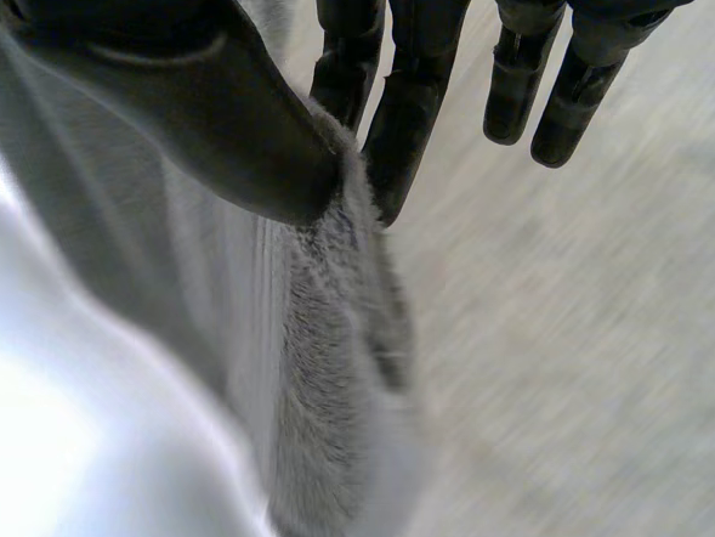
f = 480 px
**Question:** Identify whichever of the surface at (636, 247) and the surface at (482, 89) lies farther from the camera.
**Answer:** the surface at (482, 89)

**Question:** What's the distance from my viewpoint to the surface at (520, 212) (cm)? Roughly is fine.
**Answer:** around 56 cm

**Question:** Is the surface at (557, 208) less than 39 cm from the camera?
**Answer:** no

**Question:** Checking: how far is the surface at (653, 241) from my camera right now (cm)? Roughly is fine.
**Answer:** around 51 cm

**Question:** Work out how far the surface at (645, 469) is from the surface at (482, 89). (Unit: cm) Roughly is fine.
**Answer:** around 47 cm

